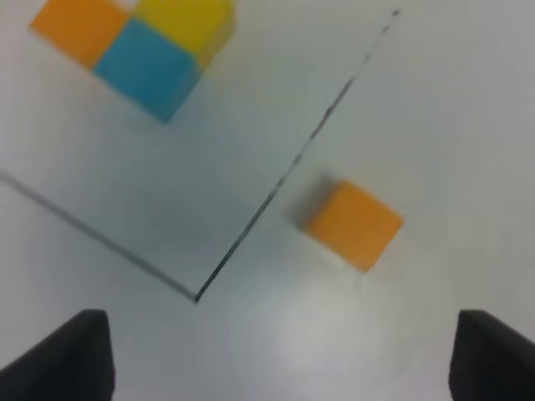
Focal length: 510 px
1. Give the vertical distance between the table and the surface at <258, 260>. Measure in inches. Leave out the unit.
0
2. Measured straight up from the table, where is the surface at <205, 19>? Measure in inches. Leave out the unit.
1
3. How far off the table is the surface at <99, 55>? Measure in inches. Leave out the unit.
1
